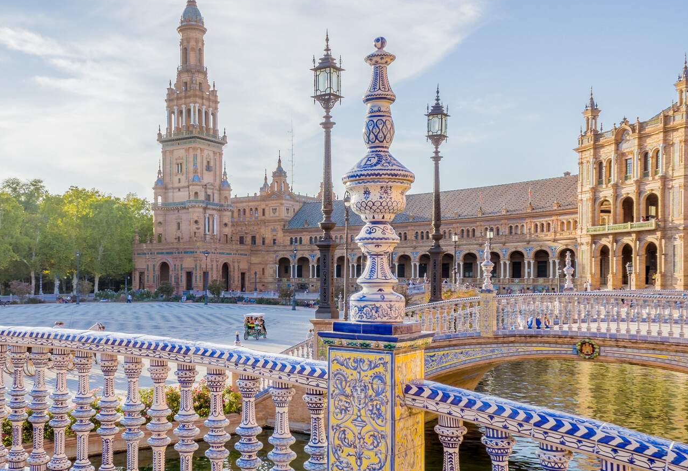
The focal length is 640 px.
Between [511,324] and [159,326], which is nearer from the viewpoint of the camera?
[511,324]

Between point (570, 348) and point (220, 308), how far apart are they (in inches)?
1553

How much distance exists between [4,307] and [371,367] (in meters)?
52.9

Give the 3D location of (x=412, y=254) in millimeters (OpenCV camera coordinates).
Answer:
(7428, 2141, 69956)

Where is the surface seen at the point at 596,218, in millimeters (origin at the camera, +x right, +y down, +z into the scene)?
(20889, -1321, 53790)

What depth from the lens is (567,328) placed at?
13443mm

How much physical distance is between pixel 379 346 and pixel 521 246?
6099 cm

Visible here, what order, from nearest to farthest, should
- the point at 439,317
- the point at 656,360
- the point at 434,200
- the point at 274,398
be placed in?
the point at 274,398 → the point at 656,360 → the point at 439,317 → the point at 434,200

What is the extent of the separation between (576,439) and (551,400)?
58.2 ft

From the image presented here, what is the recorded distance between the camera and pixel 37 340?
14.3ft

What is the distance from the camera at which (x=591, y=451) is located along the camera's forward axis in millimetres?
2396

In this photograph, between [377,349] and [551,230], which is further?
[551,230]

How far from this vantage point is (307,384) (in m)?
3.29

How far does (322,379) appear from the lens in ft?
10.6

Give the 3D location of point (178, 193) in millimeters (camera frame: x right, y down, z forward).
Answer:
(-19967, -4979, 76470)

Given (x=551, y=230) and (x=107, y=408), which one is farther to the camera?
(x=551, y=230)

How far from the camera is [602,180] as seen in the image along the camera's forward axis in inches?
2114

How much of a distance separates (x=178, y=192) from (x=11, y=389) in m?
74.5

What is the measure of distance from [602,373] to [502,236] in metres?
39.1

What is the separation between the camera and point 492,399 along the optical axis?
2725 millimetres

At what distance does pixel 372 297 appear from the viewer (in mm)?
3054

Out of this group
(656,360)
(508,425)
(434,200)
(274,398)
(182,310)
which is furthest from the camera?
(182,310)

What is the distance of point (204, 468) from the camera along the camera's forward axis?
12021 millimetres
